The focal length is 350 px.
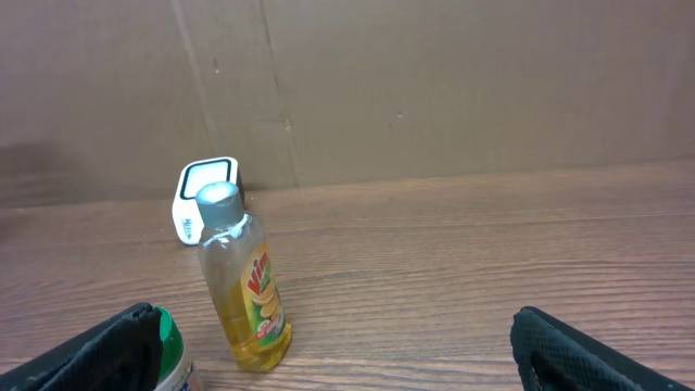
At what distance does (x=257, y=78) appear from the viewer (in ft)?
1.904

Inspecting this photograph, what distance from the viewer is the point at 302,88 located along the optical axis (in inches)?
22.81

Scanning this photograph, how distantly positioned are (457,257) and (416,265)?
0.162ft

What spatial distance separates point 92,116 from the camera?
0.645 meters

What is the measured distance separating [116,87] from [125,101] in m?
0.026

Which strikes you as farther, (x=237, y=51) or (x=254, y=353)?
(x=237, y=51)

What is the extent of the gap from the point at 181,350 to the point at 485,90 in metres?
0.526

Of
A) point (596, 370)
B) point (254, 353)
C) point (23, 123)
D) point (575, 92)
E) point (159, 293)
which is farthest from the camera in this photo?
point (23, 123)

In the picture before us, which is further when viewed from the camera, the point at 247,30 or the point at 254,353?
the point at 247,30

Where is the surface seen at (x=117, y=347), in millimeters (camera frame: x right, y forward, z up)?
(-50, 77, -34)

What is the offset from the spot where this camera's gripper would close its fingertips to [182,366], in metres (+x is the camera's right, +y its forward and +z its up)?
(-0.114, 0.152, -0.087)

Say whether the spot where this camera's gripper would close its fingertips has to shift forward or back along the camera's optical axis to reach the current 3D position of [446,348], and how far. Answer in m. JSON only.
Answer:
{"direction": "forward", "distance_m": 0.206}

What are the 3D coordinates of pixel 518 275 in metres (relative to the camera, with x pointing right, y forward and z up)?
(0.184, 0.370, -0.086)

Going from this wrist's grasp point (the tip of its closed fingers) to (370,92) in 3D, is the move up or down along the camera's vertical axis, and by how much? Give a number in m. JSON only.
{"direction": "up", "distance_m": 0.199}

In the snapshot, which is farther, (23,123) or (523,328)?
(23,123)

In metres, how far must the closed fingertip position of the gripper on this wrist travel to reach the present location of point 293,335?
0.264

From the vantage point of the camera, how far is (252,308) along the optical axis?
278 millimetres

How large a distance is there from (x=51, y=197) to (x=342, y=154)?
0.632m

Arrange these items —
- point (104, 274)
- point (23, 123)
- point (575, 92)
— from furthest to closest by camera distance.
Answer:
point (23, 123)
point (575, 92)
point (104, 274)

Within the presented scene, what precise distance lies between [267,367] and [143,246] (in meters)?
0.335

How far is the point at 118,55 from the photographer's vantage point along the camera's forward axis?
0.589 metres

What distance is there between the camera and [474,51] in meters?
0.526

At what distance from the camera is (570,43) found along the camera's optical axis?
50.6 cm

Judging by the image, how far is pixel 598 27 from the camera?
1.620ft

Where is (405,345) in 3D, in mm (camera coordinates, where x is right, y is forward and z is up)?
(54, 308, -133)

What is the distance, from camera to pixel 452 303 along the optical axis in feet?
1.133

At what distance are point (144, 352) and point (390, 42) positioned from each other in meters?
0.534
